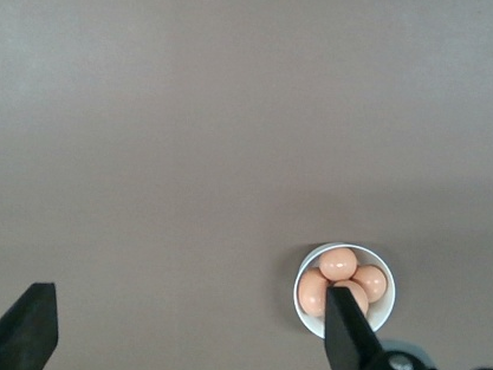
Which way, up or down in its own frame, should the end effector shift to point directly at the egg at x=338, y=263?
Down.
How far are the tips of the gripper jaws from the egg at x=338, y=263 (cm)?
Approx. 39.9 cm.
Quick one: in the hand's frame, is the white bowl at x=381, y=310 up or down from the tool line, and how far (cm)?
Down 19.0 cm.
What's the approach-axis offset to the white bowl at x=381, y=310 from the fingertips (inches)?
Approx. 13.4 in.
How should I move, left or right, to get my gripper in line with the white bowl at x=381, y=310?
Right.
